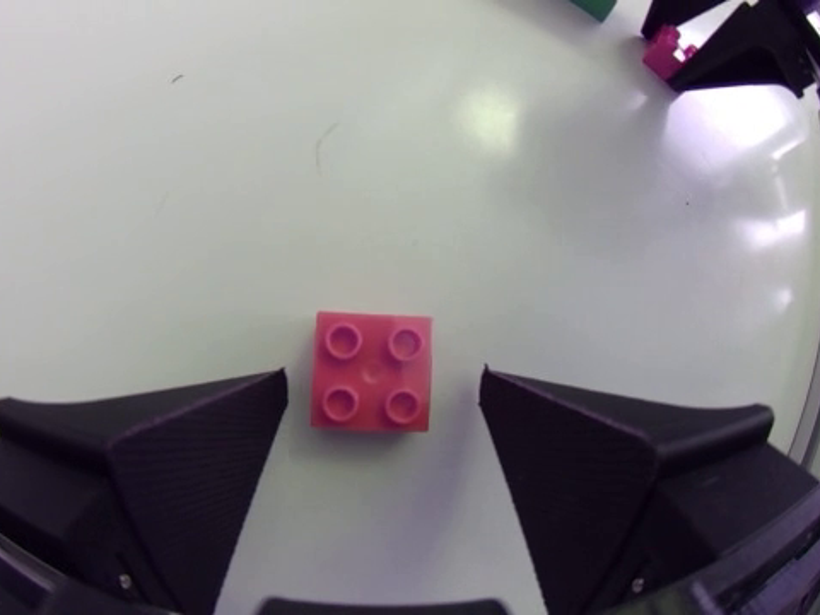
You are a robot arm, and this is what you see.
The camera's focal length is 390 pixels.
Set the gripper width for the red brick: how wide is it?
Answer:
3.0 cm
